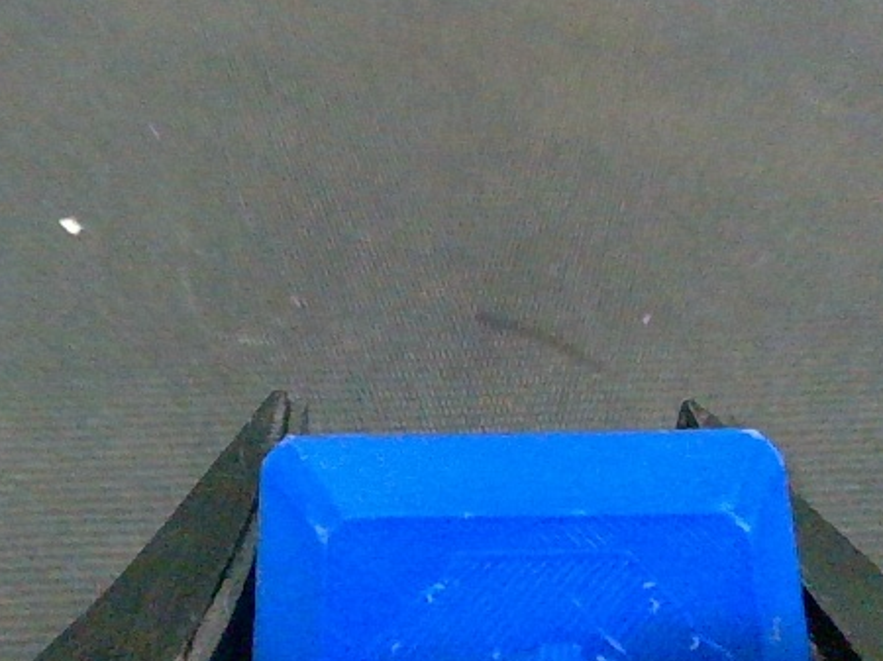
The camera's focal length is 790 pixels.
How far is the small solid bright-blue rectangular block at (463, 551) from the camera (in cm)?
6.5
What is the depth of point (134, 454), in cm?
19.0
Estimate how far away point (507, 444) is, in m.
0.069
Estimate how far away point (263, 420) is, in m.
0.092
